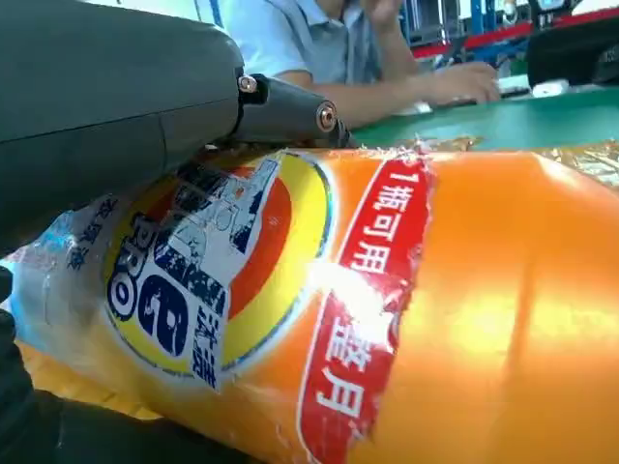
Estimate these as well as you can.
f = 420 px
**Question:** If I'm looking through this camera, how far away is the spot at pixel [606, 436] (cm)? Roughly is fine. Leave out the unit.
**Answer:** 7

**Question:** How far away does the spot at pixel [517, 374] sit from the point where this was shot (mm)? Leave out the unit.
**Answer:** 72

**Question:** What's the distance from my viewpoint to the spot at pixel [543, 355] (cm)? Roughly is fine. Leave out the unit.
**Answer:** 7

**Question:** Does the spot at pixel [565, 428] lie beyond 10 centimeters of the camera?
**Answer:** no

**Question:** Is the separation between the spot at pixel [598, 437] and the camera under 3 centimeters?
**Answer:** no

